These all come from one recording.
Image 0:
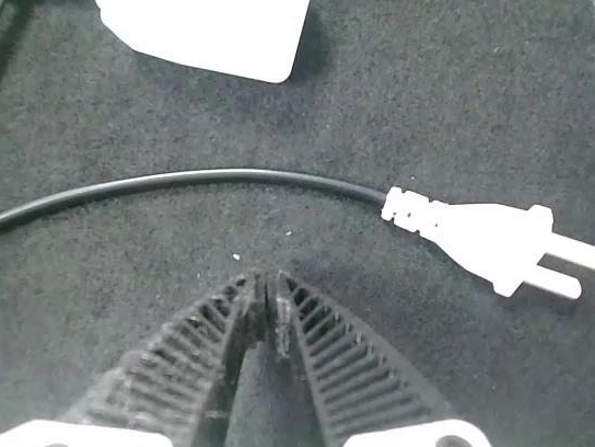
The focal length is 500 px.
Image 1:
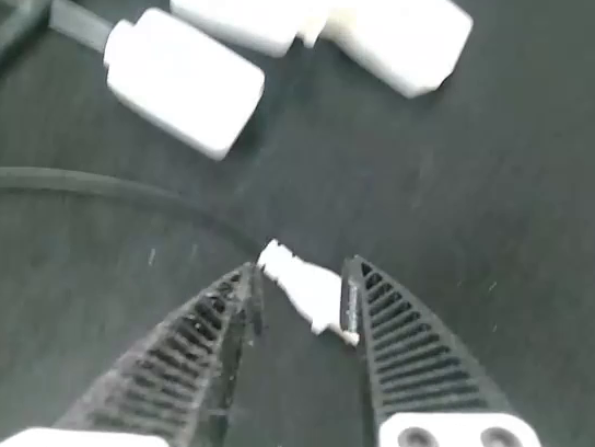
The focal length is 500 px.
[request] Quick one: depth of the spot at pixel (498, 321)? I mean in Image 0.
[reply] Roughly 130 mm.
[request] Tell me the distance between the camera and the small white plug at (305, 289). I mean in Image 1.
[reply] 199 mm or so.
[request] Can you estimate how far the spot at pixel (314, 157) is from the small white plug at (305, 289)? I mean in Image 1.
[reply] That's roughly 54 mm.
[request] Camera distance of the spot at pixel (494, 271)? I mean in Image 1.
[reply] That's 223 mm.
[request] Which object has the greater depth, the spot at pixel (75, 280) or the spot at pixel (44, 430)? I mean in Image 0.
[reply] That would be the spot at pixel (75, 280).
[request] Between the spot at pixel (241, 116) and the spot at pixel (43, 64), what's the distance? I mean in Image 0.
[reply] Looks like 57 mm.
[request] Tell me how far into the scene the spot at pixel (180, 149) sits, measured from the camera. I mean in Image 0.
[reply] It's 134 mm away.
